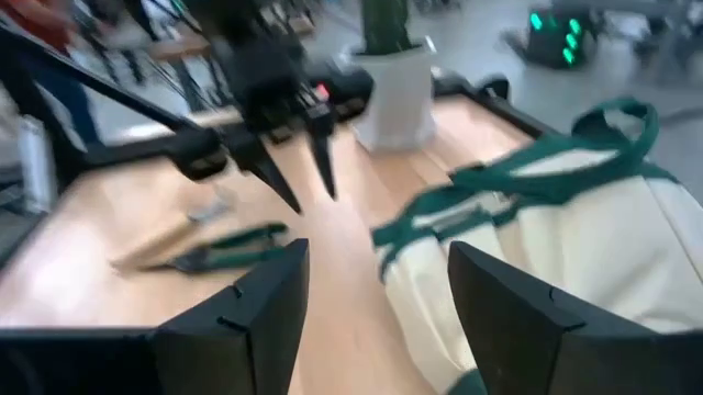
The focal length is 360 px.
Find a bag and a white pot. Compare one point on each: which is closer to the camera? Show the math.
Bag: pixel (572, 209), depth ≈ 21.5 cm
White pot: pixel (393, 127), depth ≈ 51.3 cm
Comparison: 21.5 < 51.3
Closer to the camera: bag
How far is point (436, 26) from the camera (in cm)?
492.0
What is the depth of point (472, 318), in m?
0.090
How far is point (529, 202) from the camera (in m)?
0.223
